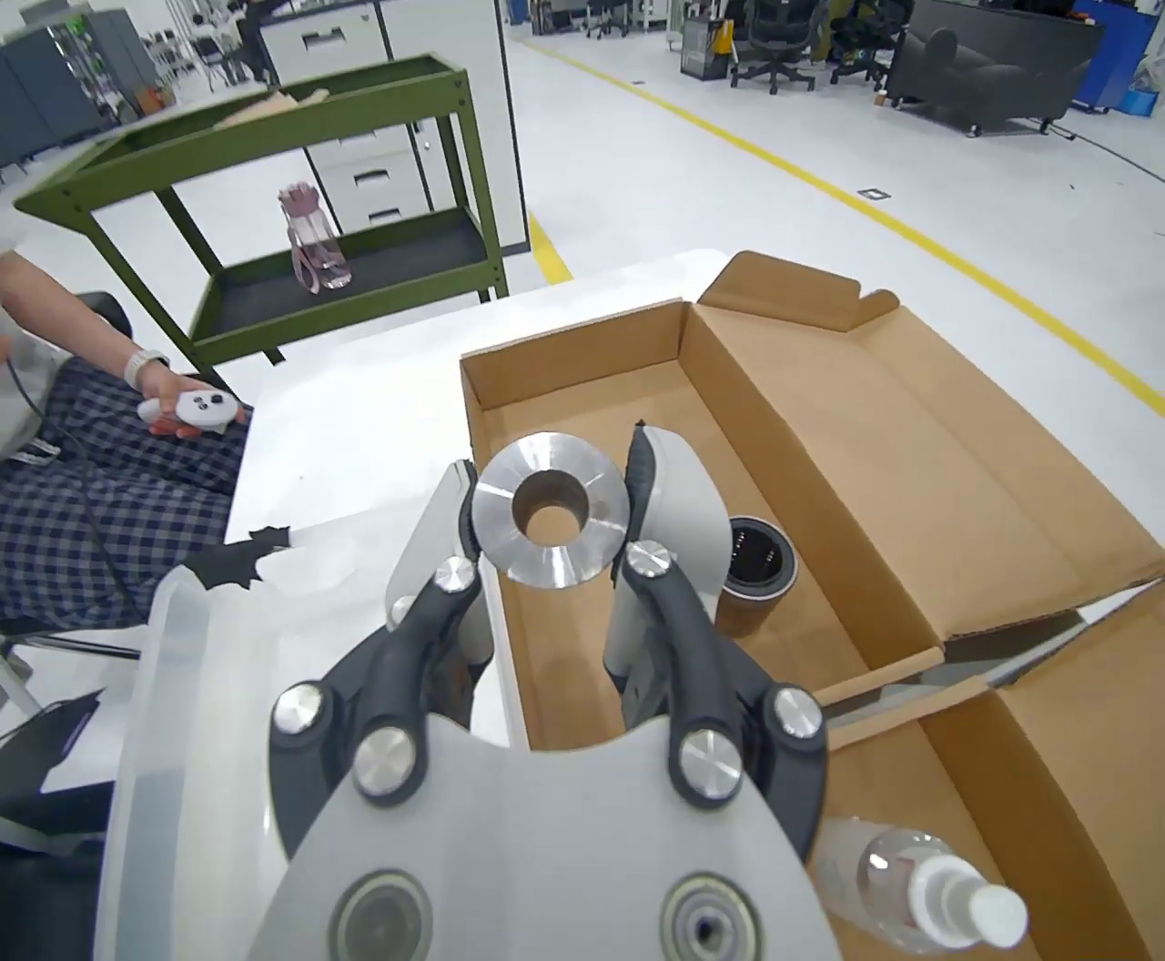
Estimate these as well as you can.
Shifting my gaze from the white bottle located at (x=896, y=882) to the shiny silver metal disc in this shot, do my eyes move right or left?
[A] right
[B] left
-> B
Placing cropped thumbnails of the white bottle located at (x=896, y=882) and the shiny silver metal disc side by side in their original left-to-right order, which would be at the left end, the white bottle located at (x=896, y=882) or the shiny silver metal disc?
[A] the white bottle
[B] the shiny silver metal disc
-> B
